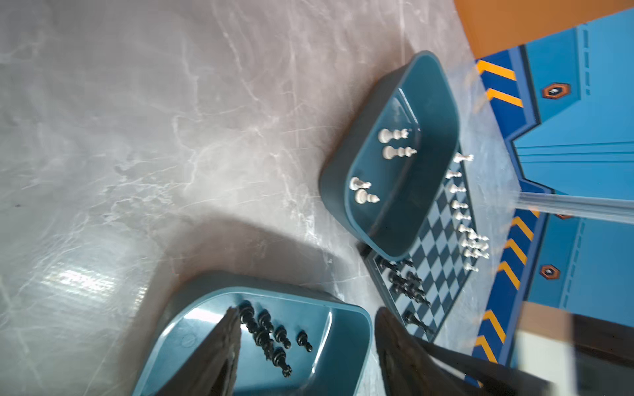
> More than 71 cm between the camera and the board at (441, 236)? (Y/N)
N
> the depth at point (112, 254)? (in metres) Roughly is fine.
0.18
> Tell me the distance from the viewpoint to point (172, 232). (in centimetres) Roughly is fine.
21
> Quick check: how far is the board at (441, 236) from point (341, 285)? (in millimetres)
252
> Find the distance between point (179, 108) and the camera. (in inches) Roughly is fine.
8
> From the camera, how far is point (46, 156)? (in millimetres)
158
